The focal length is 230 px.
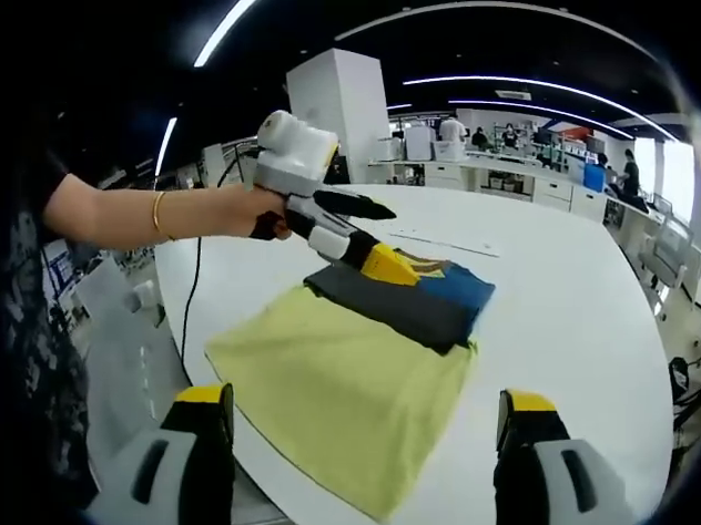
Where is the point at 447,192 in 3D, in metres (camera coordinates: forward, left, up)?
(0.970, -0.436, 0.328)

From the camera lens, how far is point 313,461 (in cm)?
16.9

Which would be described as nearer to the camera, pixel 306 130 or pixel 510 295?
pixel 306 130

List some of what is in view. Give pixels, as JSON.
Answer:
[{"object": "white worktop", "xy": [572, 284]}]

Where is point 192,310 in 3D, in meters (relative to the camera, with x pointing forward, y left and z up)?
(0.447, 0.370, -0.104)

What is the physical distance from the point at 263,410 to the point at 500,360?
0.999 ft

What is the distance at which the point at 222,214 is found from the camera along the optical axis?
20.6 centimetres

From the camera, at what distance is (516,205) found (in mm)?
750

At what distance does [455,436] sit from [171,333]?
546 mm

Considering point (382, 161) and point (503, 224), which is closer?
point (503, 224)

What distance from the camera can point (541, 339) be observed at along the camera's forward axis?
239 mm

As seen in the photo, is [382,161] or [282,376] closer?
[282,376]

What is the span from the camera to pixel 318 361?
0.950 ft

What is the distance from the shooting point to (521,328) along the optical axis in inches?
10.54

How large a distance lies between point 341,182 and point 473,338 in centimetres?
270.2

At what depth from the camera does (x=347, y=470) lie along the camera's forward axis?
0.516ft

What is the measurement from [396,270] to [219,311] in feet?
1.312

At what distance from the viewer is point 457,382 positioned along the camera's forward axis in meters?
0.223
